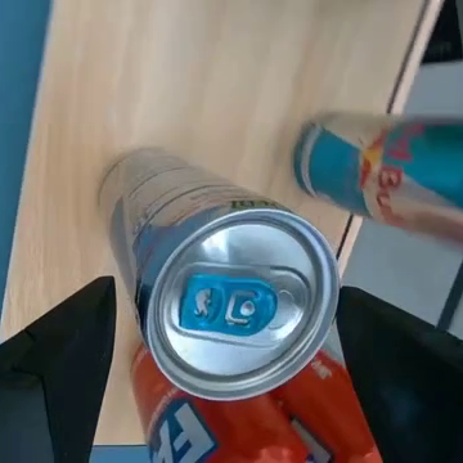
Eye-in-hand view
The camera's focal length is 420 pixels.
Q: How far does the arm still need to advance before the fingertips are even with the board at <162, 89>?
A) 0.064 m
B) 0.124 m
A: B) 0.124 m
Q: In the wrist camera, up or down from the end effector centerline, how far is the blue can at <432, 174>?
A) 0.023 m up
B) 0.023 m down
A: A) 0.023 m up
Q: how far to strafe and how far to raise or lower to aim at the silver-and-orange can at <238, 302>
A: 0.001 m to the right, then 0.004 m up
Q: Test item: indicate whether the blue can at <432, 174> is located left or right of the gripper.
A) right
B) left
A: A) right
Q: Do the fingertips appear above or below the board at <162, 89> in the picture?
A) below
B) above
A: A) below
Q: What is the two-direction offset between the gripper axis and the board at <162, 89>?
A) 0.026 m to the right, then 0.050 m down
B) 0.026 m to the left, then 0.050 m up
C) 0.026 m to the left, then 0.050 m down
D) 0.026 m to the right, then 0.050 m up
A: B) 0.026 m to the left, then 0.050 m up
